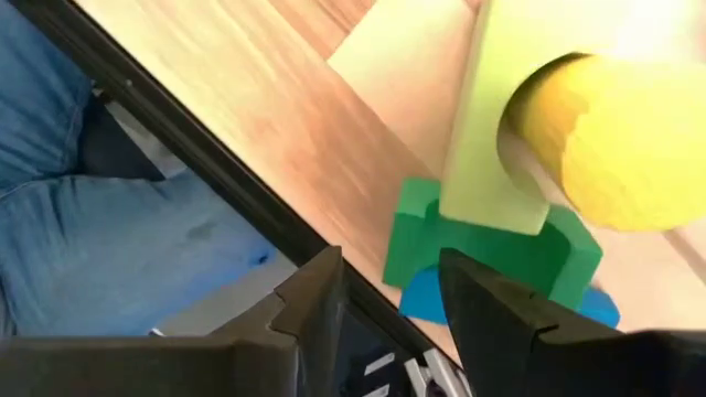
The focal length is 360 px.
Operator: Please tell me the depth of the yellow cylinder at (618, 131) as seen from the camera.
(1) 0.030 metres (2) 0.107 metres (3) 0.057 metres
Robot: (3) 0.057 metres
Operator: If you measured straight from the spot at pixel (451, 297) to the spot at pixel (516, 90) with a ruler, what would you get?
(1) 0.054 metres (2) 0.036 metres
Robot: (1) 0.054 metres
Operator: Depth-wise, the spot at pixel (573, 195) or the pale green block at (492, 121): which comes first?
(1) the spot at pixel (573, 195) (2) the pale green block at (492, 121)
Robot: (1) the spot at pixel (573, 195)
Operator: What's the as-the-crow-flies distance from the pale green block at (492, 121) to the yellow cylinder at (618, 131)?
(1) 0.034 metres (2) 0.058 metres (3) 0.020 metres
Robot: (1) 0.034 metres
